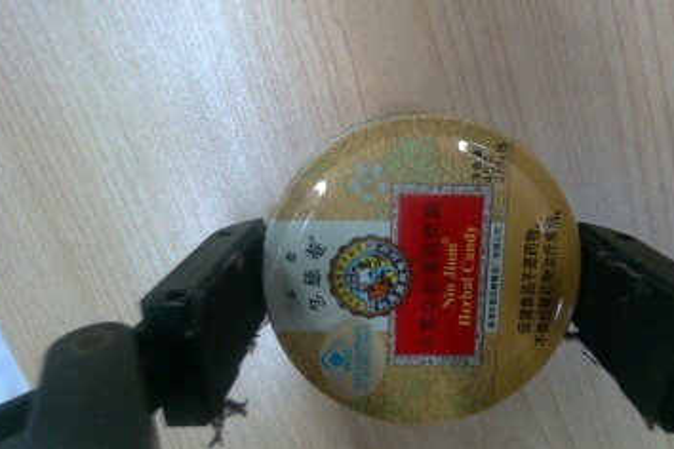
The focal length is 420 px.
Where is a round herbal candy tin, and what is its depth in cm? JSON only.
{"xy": [421, 261], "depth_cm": 7.6}
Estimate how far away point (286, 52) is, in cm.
10.3
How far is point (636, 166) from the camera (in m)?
0.110
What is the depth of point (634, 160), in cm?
11.0
